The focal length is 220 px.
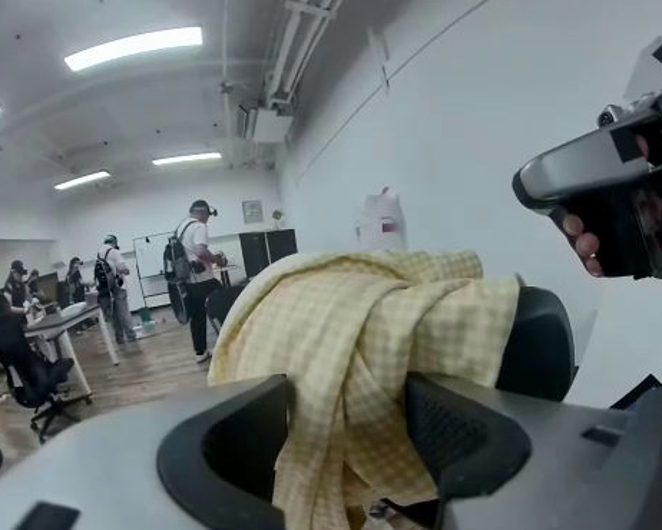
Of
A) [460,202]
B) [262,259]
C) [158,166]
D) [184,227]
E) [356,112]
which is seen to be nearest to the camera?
[460,202]

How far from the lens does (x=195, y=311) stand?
1.991 meters

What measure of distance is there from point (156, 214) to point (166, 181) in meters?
0.742

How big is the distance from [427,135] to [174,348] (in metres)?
3.366

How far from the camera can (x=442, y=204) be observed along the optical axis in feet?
3.538

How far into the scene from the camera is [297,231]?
399.3cm

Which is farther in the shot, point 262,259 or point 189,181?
point 189,181

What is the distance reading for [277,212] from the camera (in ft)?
8.841

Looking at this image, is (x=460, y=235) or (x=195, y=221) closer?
(x=460, y=235)

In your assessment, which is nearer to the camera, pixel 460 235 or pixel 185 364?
pixel 460 235

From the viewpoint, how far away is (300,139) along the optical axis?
3102 millimetres

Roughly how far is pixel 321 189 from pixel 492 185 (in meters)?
2.086

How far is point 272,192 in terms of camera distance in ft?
16.625

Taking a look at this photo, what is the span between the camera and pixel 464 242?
987 millimetres

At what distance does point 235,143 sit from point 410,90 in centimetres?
380.4

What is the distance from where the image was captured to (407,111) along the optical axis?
1.147m

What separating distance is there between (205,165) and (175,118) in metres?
1.556

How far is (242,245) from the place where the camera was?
2143mm

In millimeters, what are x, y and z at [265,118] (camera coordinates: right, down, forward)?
(-913, -2006, 2624)

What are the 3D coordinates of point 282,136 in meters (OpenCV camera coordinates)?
(-0.791, -2.059, 3.200)

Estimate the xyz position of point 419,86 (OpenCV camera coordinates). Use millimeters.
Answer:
(497, -1062, 1014)

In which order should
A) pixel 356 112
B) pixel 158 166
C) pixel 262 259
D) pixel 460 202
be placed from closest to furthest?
pixel 460 202, pixel 356 112, pixel 262 259, pixel 158 166

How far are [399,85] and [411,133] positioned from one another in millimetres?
382
